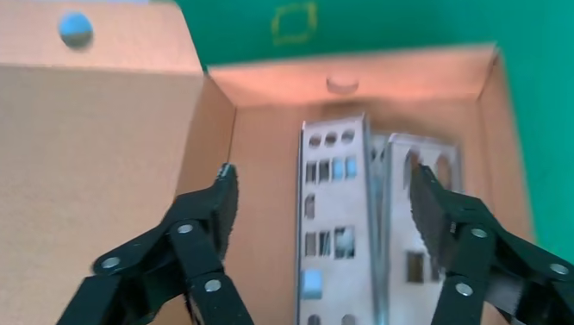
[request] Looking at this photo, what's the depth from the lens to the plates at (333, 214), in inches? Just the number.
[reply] 9.0
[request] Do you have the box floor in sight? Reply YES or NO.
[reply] YES
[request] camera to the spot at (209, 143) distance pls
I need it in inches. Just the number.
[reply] 10.2
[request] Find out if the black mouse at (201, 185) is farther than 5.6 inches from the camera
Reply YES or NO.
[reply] Not in the image
